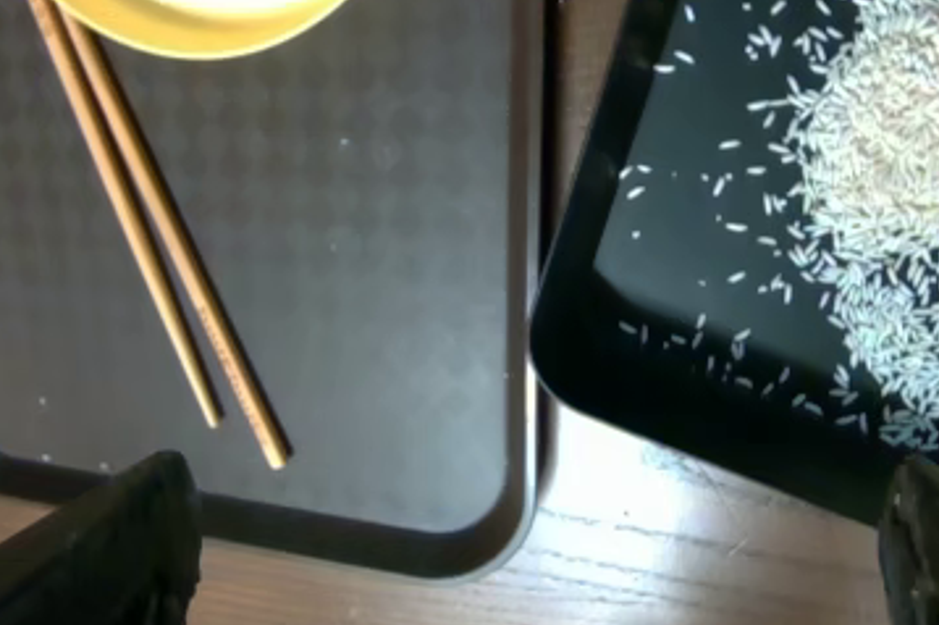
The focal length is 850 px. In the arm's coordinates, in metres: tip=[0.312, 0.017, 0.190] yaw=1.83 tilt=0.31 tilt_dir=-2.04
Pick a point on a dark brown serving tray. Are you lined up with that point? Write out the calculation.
Dark brown serving tray: at (342, 143)
Spot straight below the gripper: (673, 197)
Offset right in the picture ≈ -0.120 m
Offset up in the picture ≈ 0.013 m
Picture right, in the arm's axes = (cos(yaw), sin(yaw)) = (cos(1.83), sin(1.83)) = (-0.256, 0.967)
Picture up, in the arm's axes = (-sin(yaw), cos(yaw)) = (-0.967, -0.256)
Move = offset right · picture right + offset up · picture up = -0.120 · (-0.256, 0.967) + 0.013 · (-0.967, -0.256) = (0.018, -0.119) m
Goal = tip + move = (0.312, 0.017) + (0.018, -0.119) = (0.330, -0.102) m
Length of the move = √(0.018² + (-0.119)²) = 0.120 m
Lined up (within 0.02 m)? 0.120 ≥ 0.02, so no
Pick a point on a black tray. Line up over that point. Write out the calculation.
Black tray: at (638, 250)
Spot straight below the gripper: (673, 197)
Offset right in the picture ≈ -0.010 m
Offset up in the picture ≈ -0.020 m
Picture right, in the arm's axes = (cos(yaw), sin(yaw)) = (cos(1.83), sin(1.83)) = (-0.256, 0.967)
Picture up, in the arm's axes = (-sin(yaw), cos(yaw)) = (-0.967, -0.256)
Move = offset right · picture right + offset up · picture up = -0.010 · (-0.256, 0.967) + (-0.020) · (-0.967, -0.256) = (0.022, -0.005) m
Goal = tip + move = (0.312, 0.017) + (0.022, -0.005) = (0.334, 0.012) m
Length of the move = √(0.022² + (-0.005)²) = 0.023 m
Lined up already (within 0.02 m)? 0.023 ≥ 0.02, so no
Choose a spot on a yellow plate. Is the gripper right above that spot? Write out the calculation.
Yellow plate: at (184, 35)
Spot straight below the gripper: (673, 197)
Offset right in the picture ≈ -0.173 m
Offset up in the picture ≈ 0.051 m
Picture right, in the arm's axes = (cos(yaw), sin(yaw)) = (cos(1.83), sin(1.83)) = (-0.256, 0.967)
Picture up, in the arm's axes = (-sin(yaw), cos(yaw)) = (-0.967, -0.256)
Move = offset right · picture right + offset up · picture up = -0.173 · (-0.256, 0.967) + 0.051 · (-0.967, -0.256) = (-0.005, -0.180) m
Goal = tip + move = (0.312, 0.017) + (-0.005, -0.180) = (0.307, -0.163) m
Length of the move = √((-0.005)² + (-0.180)²) = 0.180 m
Lined up (within 0.02 m)? 0.180 ≥ 0.02, so no
